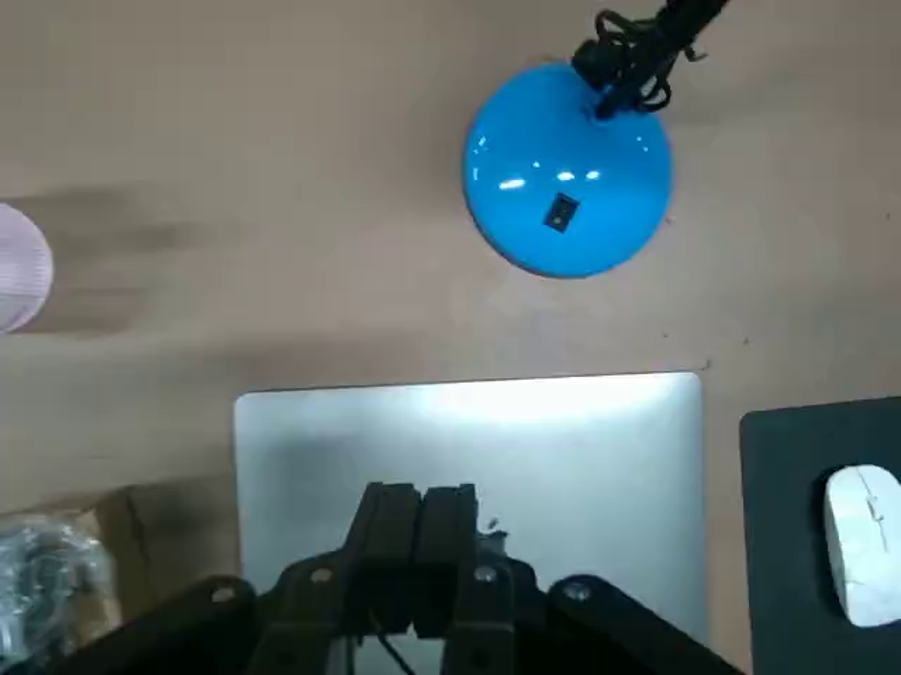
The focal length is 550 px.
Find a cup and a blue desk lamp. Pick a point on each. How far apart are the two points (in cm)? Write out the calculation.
Cup: pixel (16, 269), depth ≈ 29.6 cm
Blue desk lamp: pixel (566, 169), depth ≈ 35.5 cm
Difference in the image plane ≈ 32.2 cm
Depth difference = 35.5 − 29.6 = 5.9 cm
Distance = √(difference in the image plane² + depth difference²) = √(32.2² + 5.9²) = 32.7 cm
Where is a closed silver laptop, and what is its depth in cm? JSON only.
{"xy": [577, 450], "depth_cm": 36.0}
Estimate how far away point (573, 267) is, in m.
0.352
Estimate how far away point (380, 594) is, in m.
0.112
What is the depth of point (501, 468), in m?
0.354
